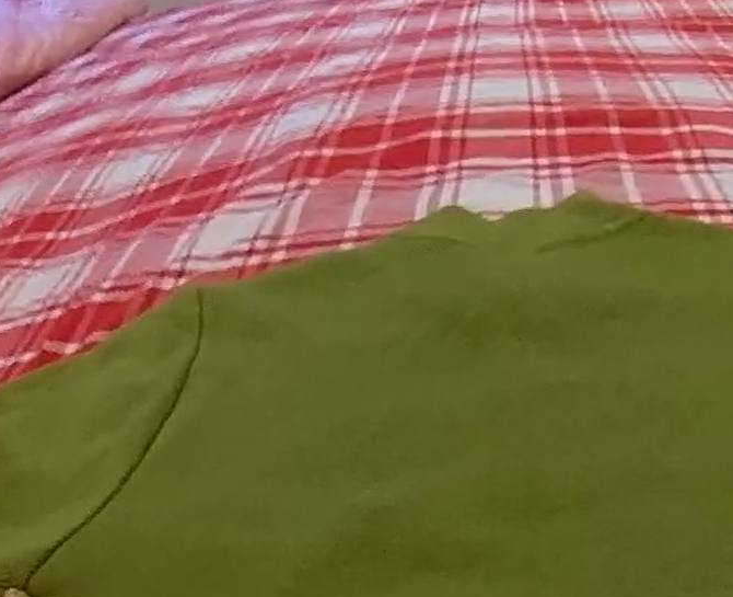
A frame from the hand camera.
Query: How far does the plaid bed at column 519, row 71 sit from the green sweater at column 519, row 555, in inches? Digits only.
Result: 18.4
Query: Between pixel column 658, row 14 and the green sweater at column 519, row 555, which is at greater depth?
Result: pixel column 658, row 14
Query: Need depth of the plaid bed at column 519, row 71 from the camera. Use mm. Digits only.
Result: 557
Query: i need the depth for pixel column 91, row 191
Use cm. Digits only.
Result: 55.5
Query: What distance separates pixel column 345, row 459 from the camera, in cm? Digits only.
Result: 24.2
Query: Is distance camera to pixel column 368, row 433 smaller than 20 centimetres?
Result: Nope
